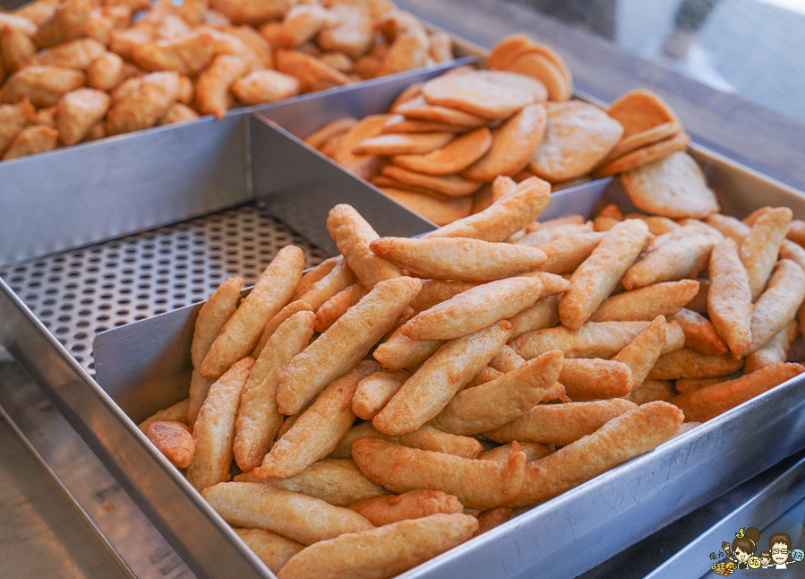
Question: Tell me the actual length of the flat round fried cracker seen at <484, 92>. Use millimetres. Leave out the unit.
Answer: 89

Question: Tell me the actual length of the fried fish stick seen at <458, 258>. Use millimetres. Leave out the unit.
Answer: 89

Question: open gripper how much for the fried fish stick seen at <458, 258> (millimetres)? Leave out the unit.
Answer: 21

Question: Given the flat round fried cracker seen at <484, 92> and the golden brown fried snack seen at <600, 452>, return the one farther from the camera.
Answer: flat round fried cracker

